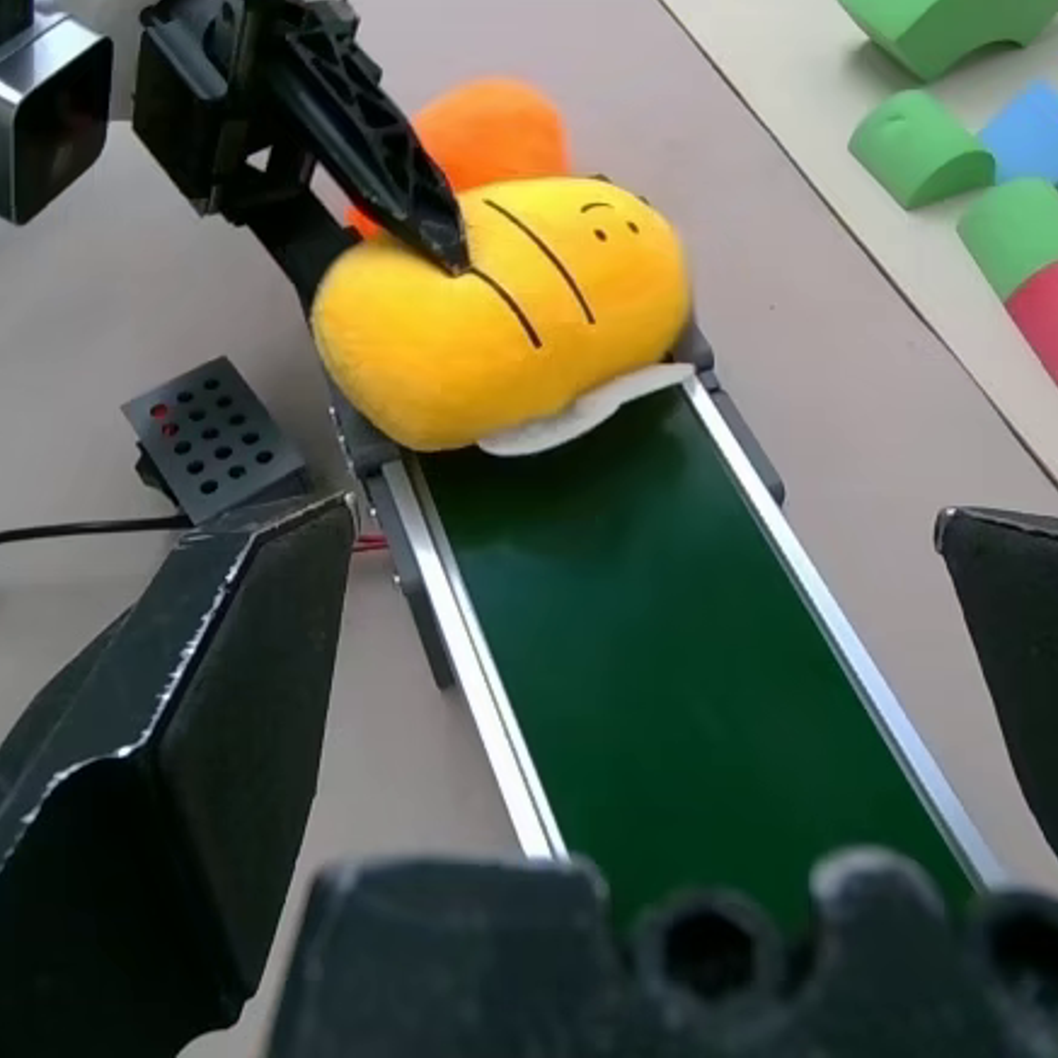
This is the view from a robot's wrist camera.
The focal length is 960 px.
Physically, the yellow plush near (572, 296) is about 9.9 centimeters in length.
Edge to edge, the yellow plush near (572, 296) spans 5.0 centimeters.
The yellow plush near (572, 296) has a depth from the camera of 24.2 centimeters.
